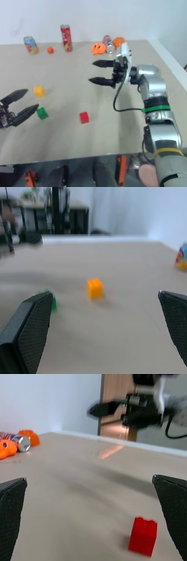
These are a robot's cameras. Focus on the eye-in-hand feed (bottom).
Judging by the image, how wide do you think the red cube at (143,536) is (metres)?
Around 0.030 metres across.
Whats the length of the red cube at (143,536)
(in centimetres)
I make the red cube at (143,536) about 4.6 centimetres.
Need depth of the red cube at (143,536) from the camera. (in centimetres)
Depth: 23.1 centimetres.
